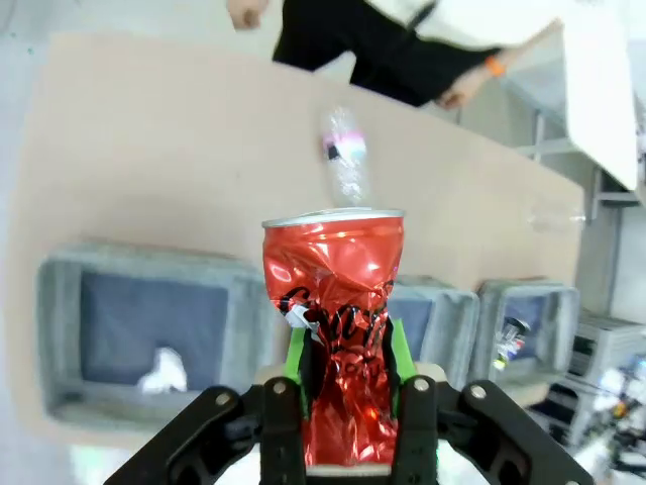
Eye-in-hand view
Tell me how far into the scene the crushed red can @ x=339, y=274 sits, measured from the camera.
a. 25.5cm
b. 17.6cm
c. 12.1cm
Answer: c
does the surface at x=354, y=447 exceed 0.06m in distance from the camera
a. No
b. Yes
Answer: b
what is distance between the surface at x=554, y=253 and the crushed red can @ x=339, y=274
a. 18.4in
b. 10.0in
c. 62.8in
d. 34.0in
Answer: d
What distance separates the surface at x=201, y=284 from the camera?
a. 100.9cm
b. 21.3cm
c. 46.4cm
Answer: c
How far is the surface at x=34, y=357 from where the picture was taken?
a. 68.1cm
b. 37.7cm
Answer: b
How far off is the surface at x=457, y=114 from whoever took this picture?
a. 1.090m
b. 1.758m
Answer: b
